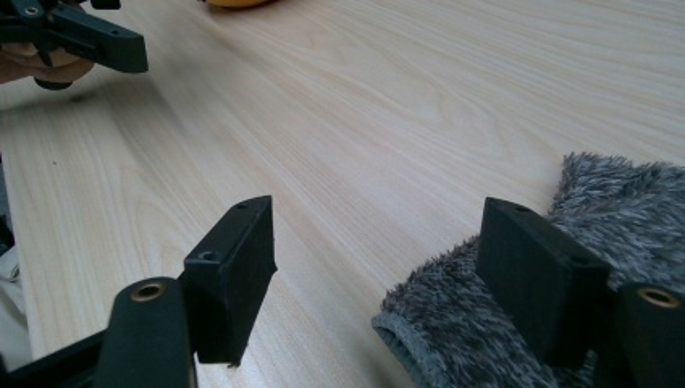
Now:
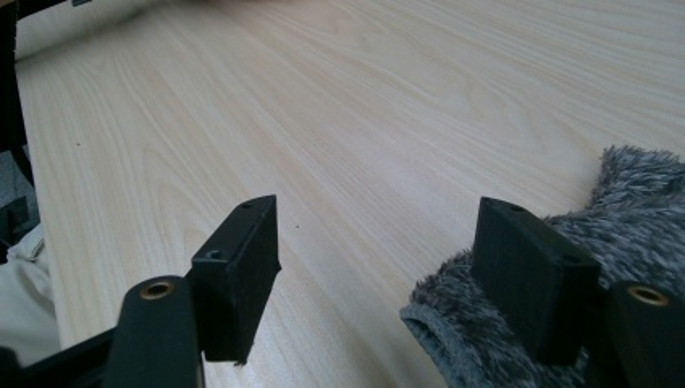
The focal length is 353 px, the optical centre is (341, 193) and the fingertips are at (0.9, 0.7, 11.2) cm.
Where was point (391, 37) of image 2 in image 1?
[365, 50]
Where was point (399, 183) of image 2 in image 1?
[373, 194]
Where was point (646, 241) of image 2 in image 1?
[599, 244]
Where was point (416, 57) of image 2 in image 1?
[389, 69]
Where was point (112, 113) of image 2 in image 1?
[89, 132]
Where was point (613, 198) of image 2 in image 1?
[572, 202]
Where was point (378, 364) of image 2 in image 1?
[353, 373]
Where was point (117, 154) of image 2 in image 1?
[94, 172]
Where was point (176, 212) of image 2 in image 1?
[154, 229]
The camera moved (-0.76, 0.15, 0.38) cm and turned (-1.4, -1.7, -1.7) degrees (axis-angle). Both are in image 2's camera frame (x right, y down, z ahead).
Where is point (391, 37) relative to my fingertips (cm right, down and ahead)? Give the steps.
Match in image 1: (365, 50)
Lens distortion: small, but the parallax is too slight for a reliable depth
Depth ≈ 26.0 cm
Right of the camera = (x - centre x) · depth / focal length = (391 - 341) · 26.0 / 353 = 3.7 cm
Down from the camera = (y - centre y) · depth / focal length = (37 - 193) · 26.0 / 353 = -11.5 cm
Offset = (right, down, depth) - fingertips = (3.7, -11.5, 26.0) - (0.9, 0.7, 11.2) = (2.8, -12.2, 14.8) cm
Between the fingers? no
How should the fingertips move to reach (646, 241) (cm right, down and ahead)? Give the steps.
Match in image 1: (599, 244)
Lens distortion: small
Without the rotation = (599, 244) rotated by (1.4, 1.7, 1.7) degrees = (613, 244)
Shift in x = 613 - 646 = -33 px
Pixels from centre = 613 - 341 = 272 px
Depth = (focal length · move right - pixels from centre · move ahead) / shift = (353 · (-0.76) - 272 · 0.38) / (-33) = (-268.28 - 103.36) / (-33) = -371.64 / (-33) = 11.3 cm
Right of the camera = (x - centre x) · depth / focal length = (646 - 341) · 11.3 / 353 = 9.8 cm
Down from the camera = (y - centre y) · depth / focal length = (241 - 193) · 11.3 / 353 = 1.5 cm
Offset = (right, down, depth) - fingertips = (9.8, 1.5, 11.3) - (0.9, 0.7, 11.2) = (8.9, 0.8, 0.1) cm
Between the fingers? no
